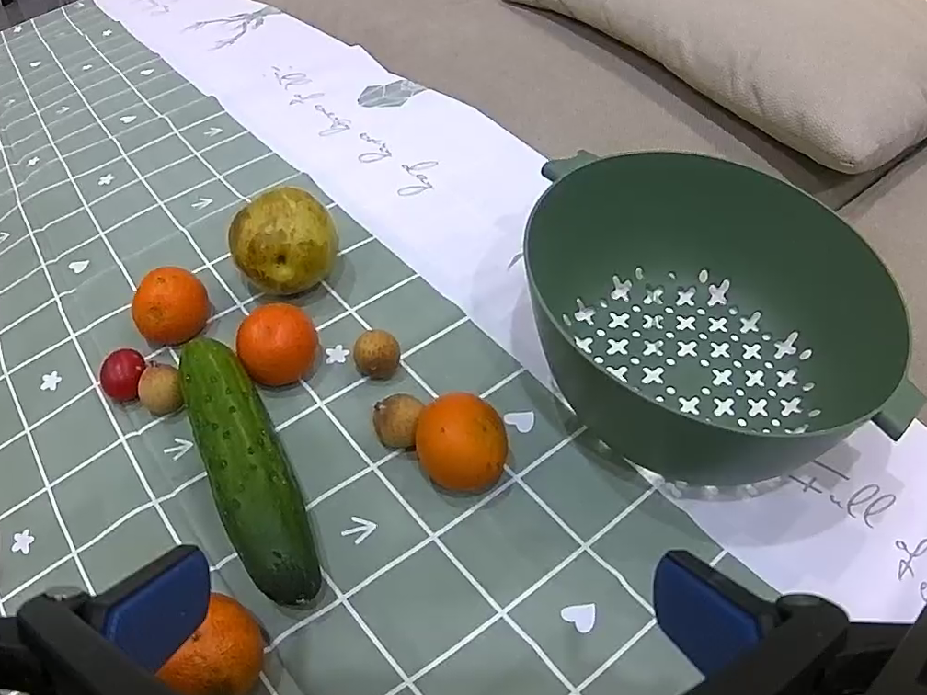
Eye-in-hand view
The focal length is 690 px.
Operator: width check, the cucumber vs 1.6cm: is it wider
Format: JSON
Robot: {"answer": true}
